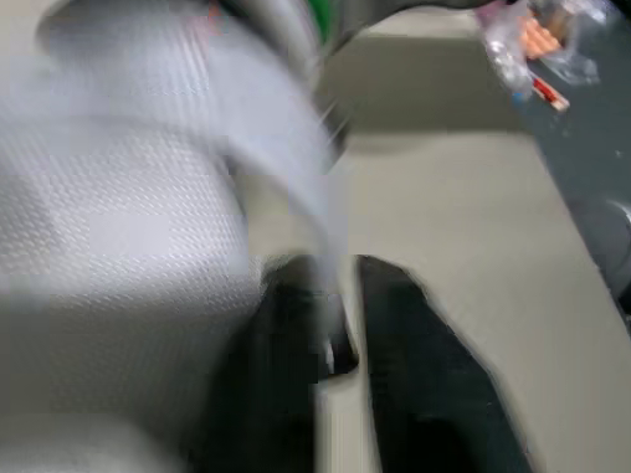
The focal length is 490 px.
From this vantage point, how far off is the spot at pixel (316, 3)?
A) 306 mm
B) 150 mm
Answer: B)
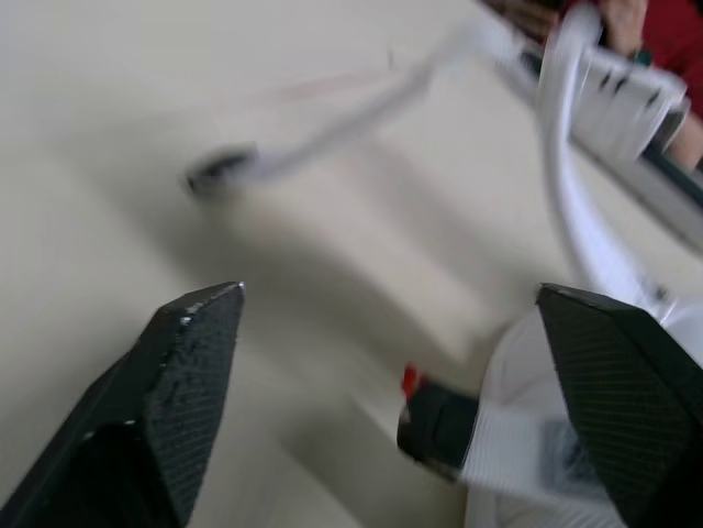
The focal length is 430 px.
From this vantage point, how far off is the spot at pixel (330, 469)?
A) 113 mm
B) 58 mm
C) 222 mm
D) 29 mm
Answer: A)
